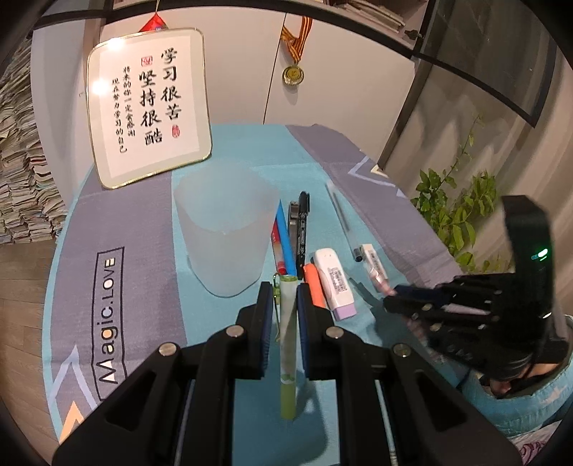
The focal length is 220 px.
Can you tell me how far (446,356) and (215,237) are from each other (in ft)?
0.556

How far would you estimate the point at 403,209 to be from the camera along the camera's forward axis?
0.356 m

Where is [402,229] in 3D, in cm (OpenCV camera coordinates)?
(18.2, -0.8, 31.7)

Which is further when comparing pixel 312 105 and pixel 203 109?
pixel 312 105

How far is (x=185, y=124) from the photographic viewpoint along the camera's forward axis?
28.2 centimetres

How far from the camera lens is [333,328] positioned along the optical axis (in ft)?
0.261

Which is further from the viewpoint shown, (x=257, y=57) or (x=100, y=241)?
(x=257, y=57)

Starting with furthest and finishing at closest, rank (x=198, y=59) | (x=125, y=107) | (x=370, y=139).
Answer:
(x=370, y=139)
(x=198, y=59)
(x=125, y=107)

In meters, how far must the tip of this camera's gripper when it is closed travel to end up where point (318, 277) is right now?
0.095

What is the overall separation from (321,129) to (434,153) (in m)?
0.509

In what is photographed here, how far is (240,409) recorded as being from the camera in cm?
12.9

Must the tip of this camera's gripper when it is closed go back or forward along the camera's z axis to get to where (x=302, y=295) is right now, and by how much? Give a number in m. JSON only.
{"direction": "back", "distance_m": 0.023}

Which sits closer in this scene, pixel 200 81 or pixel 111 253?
pixel 111 253

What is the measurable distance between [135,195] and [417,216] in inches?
18.25

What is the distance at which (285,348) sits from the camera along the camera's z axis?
113mm

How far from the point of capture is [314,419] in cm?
13.2

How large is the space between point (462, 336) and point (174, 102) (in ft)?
1.387

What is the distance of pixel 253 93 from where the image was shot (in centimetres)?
54.6

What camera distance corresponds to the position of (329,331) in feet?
0.255

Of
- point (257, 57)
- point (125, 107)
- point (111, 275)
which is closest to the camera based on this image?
point (111, 275)

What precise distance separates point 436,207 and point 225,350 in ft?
2.323

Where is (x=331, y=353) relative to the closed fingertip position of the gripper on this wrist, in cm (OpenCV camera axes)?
(1.6, 0.9, -6.0)

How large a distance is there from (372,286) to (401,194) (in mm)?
240

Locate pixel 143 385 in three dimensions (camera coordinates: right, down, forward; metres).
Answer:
(-0.046, 0.048, 0.046)

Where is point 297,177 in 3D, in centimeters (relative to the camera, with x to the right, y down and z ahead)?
(1.6, -9.1, 34.6)

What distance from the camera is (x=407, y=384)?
48 mm

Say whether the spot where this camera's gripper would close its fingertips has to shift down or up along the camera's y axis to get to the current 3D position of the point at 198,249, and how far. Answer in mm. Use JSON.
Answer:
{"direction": "up", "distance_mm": 24}
